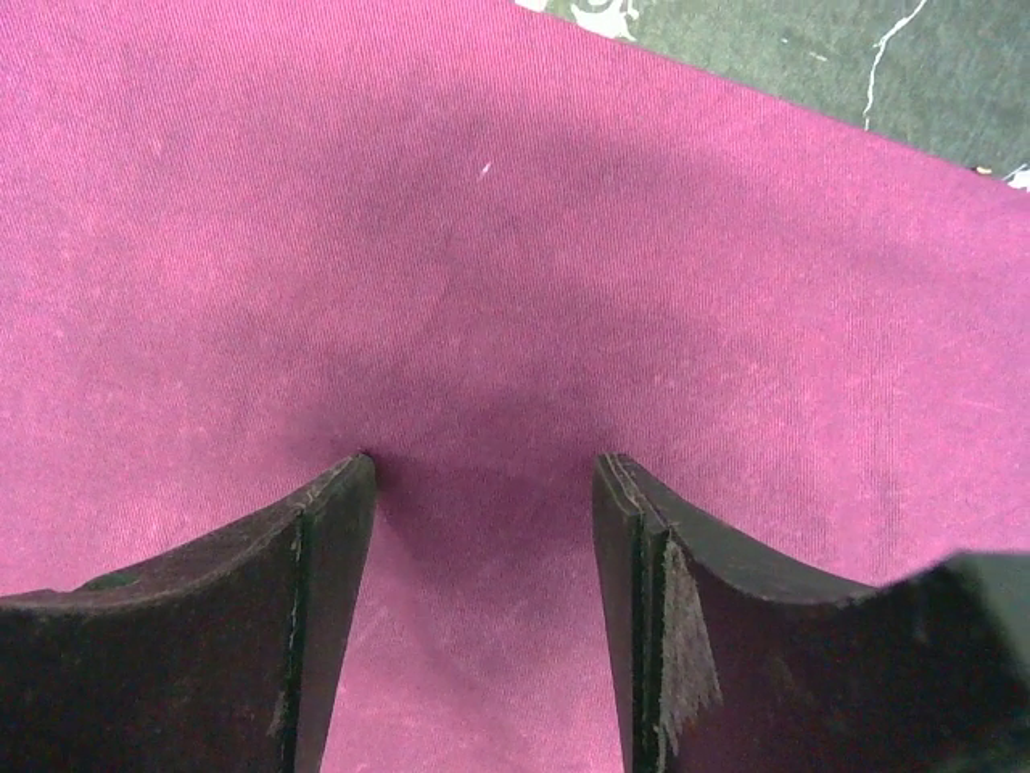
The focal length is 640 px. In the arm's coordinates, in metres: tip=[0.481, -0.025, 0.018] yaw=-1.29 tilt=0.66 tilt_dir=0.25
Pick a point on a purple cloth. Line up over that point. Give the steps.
Purple cloth: pixel (485, 245)
Where the gripper would land: (481, 461)
Gap right in the image: about 0.001 m
Gap up in the image: about 0.050 m
Image right, in the arm's axes = (cos(yaw), sin(yaw)) = (cos(-1.29), sin(-1.29)) = (0.277, -0.961)
Image up, in the arm's axes = (-sin(yaw), cos(yaw)) = (0.961, 0.277)
Move = gap right * image right + gap up * image up = 0.001 * (0.277, -0.961) + 0.050 * (0.961, 0.277) = (0.048, 0.013) m
New position = tip + move = (0.481, -0.025) + (0.048, 0.013) = (0.529, -0.012) m
Length of the move = sqrt(0.048^2 + 0.013^2) = 0.050 m
Lined up already (within 0.02 m)? 0.050 >= 0.02, so no
